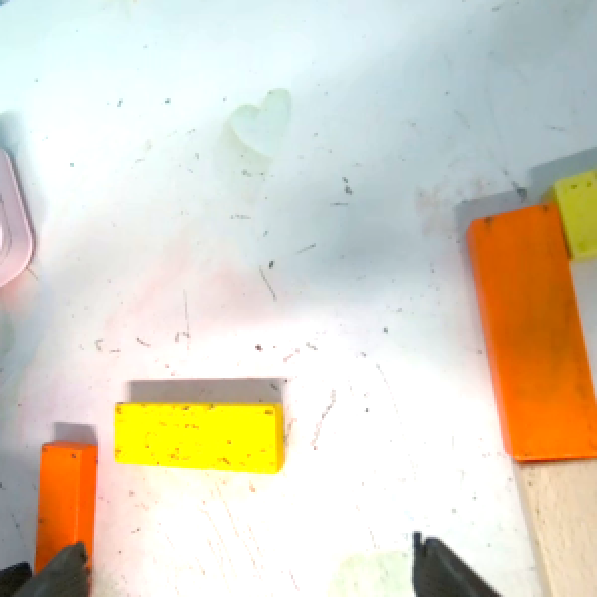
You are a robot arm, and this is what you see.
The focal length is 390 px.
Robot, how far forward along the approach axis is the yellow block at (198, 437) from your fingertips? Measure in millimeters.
I'd say 88 mm.
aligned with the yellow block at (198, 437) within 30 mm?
Nope.
